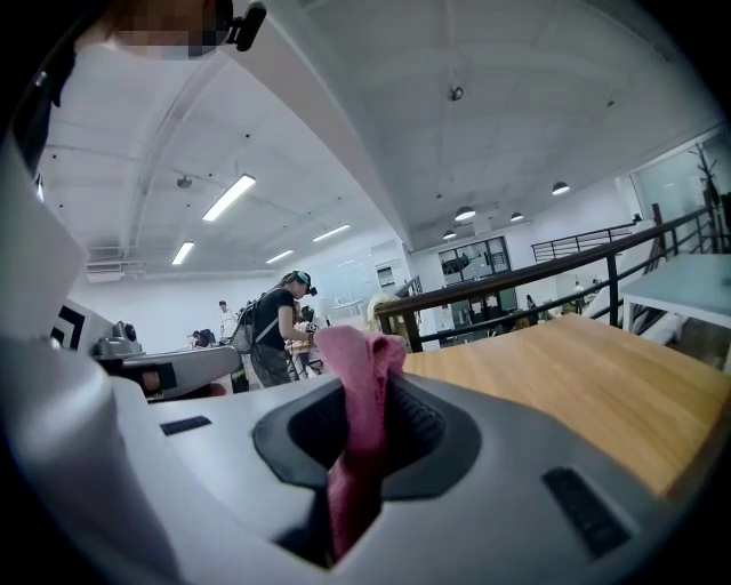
less depth (the point at (499, 389) vs the pink cloth at pixel (358, 389)): The pink cloth at pixel (358, 389).
depth to the point at (433, 195): 4.32 m.
larger camera distance the point at (416, 202) or the point at (379, 235): The point at (379, 235).
farther object (the point at (251, 269) | the point at (392, 394)): The point at (251, 269).
camera depth of the point at (426, 401): 0.07 m.
